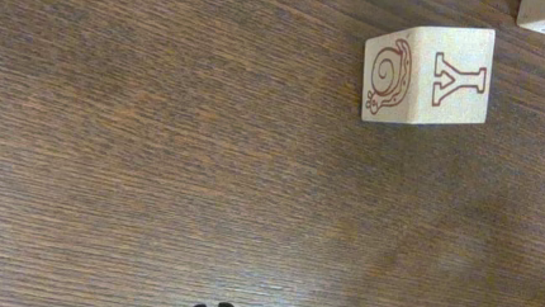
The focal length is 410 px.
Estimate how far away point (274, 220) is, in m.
0.161
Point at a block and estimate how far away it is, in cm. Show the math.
Location: (427, 61)
Edge pixels: (426, 124), (430, 27)
Apparent span = √((430 - 426)² + (124 - 27)²) = 97 px
Actual span ≈ 3.0 cm
Distance from the camera = focal length × actual span / apparent span = 410 × 3.0 / 97 = 12.7 cm
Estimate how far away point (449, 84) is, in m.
0.132
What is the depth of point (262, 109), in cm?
15.3
